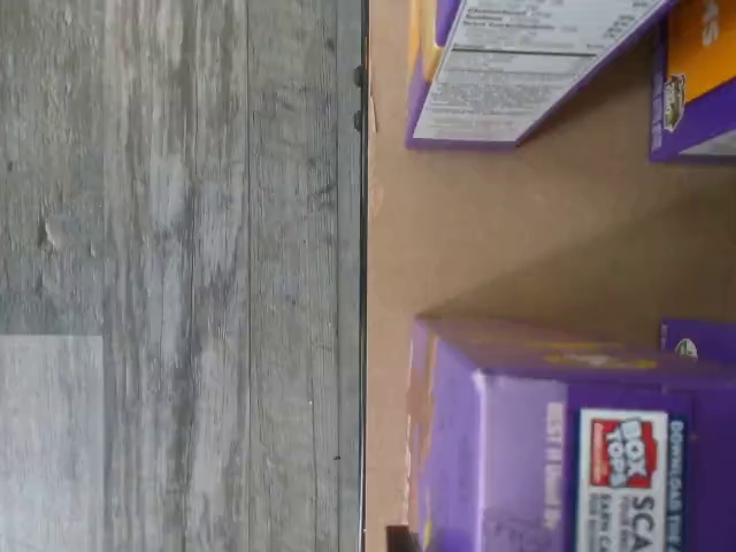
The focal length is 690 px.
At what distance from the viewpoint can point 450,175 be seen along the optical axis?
0.996 feet

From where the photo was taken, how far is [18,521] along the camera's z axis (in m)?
0.368

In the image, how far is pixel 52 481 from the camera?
1.207 ft

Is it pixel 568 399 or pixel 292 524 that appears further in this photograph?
pixel 292 524

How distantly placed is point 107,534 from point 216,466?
6.7cm

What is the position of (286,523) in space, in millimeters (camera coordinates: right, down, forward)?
(-48, 125, 371)

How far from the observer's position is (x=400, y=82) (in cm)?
30.2

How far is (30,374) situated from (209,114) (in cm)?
16.6

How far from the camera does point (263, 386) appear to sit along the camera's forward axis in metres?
0.371

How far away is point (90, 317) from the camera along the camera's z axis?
36.7 centimetres

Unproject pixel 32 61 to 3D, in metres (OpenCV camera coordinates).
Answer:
(-0.181, -0.119, 0.366)

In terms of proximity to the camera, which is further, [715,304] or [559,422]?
[715,304]

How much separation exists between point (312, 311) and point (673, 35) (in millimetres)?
212

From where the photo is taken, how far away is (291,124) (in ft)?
1.215

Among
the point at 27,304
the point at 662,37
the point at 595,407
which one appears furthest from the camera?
the point at 27,304

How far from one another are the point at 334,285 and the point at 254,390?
7.0 cm

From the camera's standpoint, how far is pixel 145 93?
36.7cm

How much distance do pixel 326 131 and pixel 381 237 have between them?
0.095m

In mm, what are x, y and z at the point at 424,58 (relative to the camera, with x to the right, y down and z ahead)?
(13, -65, 195)

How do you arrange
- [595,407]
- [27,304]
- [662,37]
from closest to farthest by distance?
[595,407] < [662,37] < [27,304]

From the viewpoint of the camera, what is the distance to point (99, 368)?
36.8 centimetres

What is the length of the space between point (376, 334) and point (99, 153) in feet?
0.600

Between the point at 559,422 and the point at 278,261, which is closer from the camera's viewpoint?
the point at 559,422
